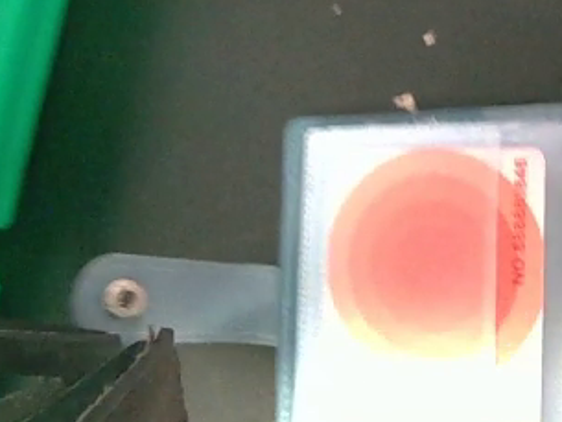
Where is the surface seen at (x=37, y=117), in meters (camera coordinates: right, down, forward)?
(-0.089, -0.036, 0.280)

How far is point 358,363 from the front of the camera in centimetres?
17.6

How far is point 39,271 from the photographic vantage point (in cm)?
27.4

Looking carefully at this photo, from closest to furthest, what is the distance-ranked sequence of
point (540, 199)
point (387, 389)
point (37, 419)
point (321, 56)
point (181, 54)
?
point (37, 419) < point (540, 199) < point (387, 389) < point (321, 56) < point (181, 54)

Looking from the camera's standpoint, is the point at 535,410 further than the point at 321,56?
No

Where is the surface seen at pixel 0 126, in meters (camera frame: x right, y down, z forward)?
(-0.088, -0.028, 0.242)

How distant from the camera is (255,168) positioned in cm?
21.5

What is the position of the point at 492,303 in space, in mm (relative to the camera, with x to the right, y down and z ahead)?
(46, 20, 155)

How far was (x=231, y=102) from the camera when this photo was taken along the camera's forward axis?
8.74 inches

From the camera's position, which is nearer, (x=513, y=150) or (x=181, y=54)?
(x=513, y=150)

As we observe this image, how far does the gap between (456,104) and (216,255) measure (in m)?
0.087

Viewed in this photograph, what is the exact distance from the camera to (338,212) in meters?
0.181

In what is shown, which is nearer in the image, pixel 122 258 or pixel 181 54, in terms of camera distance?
pixel 122 258

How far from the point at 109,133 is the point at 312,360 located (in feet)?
0.377

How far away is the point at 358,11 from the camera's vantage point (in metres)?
0.195

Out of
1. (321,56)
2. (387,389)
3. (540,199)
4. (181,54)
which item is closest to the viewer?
(540,199)

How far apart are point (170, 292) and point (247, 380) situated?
0.127 feet

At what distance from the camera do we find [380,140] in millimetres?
174

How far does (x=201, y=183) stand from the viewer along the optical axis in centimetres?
22.7

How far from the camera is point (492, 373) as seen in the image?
155 mm

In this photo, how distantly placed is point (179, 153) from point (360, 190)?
7.8 centimetres
